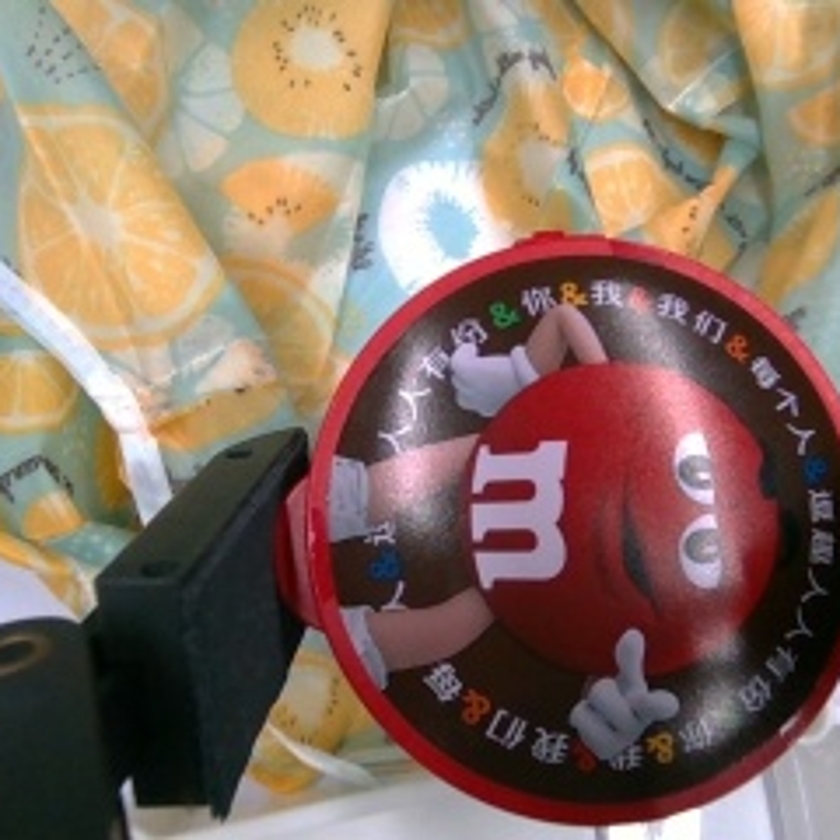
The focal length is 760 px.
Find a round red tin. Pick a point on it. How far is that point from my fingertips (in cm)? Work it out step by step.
Where the fingertips would meet: at (565, 478), depth ≈ 11.2 cm
Round red tin: at (589, 565), depth ≈ 8.1 cm
Forward = object depth - fingertip depth = 8.1 - 11.2 = -3.1 cm
Right of the fingertips ≈ 0.0 cm
Down from the fingertips ≈ 0.7 cm
Distance = √(forward² + right² + down²) = √((-3.1)² + 0.0² + 0.7²) = 3.2 cm
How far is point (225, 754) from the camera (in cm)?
7.1
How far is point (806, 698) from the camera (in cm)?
8.2
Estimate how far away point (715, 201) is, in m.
0.232
